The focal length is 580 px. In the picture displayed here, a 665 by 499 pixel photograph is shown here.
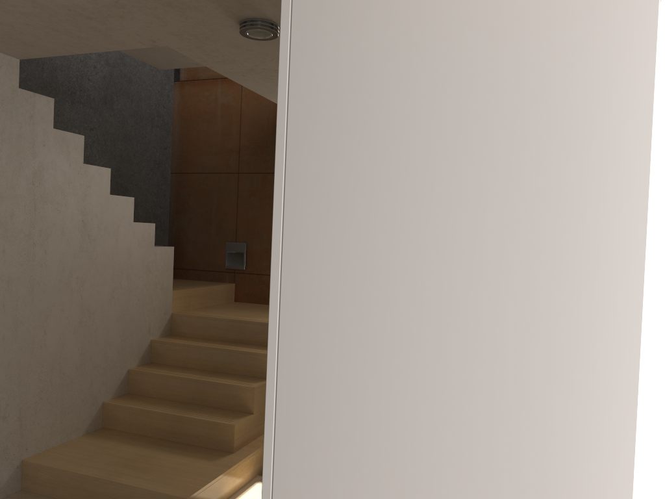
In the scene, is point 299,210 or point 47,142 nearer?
point 299,210

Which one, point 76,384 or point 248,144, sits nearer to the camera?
point 76,384

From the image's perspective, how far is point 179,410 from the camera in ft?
12.7

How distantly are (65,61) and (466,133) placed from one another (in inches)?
178

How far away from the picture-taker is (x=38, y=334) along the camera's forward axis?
347 centimetres

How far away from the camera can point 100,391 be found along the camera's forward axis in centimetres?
399

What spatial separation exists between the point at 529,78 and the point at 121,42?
2.54 meters

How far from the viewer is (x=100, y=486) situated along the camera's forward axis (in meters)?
3.20

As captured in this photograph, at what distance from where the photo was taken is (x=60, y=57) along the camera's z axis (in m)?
4.52

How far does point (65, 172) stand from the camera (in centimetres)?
361

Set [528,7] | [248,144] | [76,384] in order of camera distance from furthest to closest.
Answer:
1. [248,144]
2. [76,384]
3. [528,7]

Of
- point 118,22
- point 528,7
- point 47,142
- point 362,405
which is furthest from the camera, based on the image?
point 47,142

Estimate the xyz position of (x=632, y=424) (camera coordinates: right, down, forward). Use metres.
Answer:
(0.44, 0.25, 0.84)

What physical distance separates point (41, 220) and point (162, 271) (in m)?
1.23

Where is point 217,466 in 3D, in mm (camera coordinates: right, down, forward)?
(-683, 1290, 3431)

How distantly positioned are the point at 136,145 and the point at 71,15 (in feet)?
9.61

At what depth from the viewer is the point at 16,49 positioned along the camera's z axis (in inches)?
121

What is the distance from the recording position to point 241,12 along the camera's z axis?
7.95 feet

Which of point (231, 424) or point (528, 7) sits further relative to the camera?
point (231, 424)

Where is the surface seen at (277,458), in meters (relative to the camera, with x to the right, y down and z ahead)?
(-0.10, 0.38, 1.04)

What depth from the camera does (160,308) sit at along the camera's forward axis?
4.56 meters

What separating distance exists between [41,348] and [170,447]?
1006 mm

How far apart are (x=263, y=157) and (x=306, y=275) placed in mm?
4631
